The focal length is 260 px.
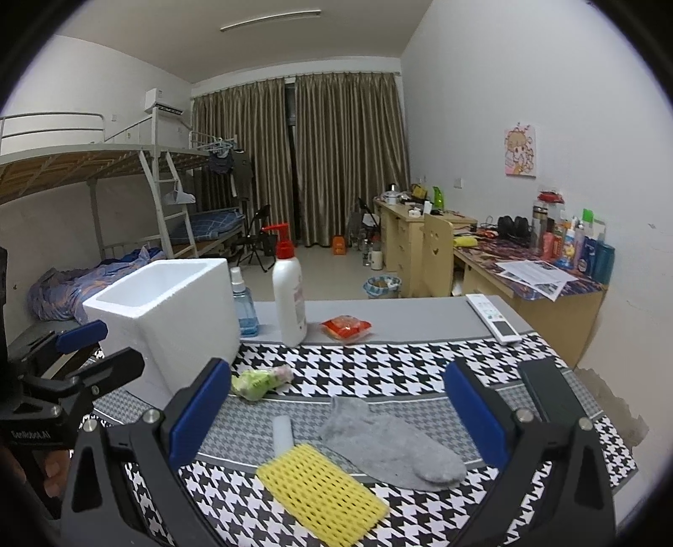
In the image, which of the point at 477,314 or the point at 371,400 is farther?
the point at 477,314

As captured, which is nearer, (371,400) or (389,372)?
(371,400)

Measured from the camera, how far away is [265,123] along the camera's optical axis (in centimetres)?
320.6

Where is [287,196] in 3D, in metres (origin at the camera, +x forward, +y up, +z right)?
(3.656, 1.343, -0.733)

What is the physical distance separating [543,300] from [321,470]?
0.709 m

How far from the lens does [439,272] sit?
1151 mm

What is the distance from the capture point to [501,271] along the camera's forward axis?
70.4 cm

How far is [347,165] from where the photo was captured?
137.25 inches

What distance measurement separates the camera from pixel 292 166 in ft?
11.838

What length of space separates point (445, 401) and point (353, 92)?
4071 millimetres

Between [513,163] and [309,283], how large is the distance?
83.18 inches

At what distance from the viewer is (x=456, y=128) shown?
1.785 m

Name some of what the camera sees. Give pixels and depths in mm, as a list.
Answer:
- white tube [282,431]: 255 mm
- white remote [491,317]: 434 mm
- grey sock [387,441]: 241 mm
- yellow sponge [324,492]: 176 mm
- black phone [546,391]: 250 mm
- table [403,311]: 518 mm

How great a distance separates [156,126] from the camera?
139.1 centimetres

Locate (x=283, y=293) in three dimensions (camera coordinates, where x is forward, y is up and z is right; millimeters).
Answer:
(383, -10, -81)

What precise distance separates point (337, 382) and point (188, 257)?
2.209 m

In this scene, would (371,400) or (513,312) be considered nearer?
(371,400)

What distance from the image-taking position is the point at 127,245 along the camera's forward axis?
6.464ft
